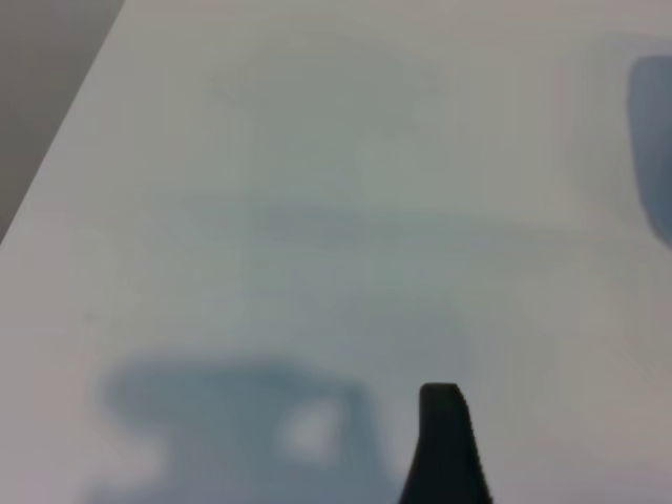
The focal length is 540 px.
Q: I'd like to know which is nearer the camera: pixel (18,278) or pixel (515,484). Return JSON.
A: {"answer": "pixel (515,484)"}
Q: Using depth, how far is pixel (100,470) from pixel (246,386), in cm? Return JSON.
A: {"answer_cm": 8.5}
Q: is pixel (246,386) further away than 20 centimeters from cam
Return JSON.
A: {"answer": true}
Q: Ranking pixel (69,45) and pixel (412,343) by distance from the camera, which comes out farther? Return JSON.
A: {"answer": "pixel (69,45)"}
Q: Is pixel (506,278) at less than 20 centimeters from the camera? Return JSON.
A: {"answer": false}
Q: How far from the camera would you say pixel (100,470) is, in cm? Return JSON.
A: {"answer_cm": 28.7}
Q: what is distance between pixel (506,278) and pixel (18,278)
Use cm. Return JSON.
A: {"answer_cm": 31.1}
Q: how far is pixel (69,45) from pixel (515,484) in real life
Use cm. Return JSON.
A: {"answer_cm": 54.1}
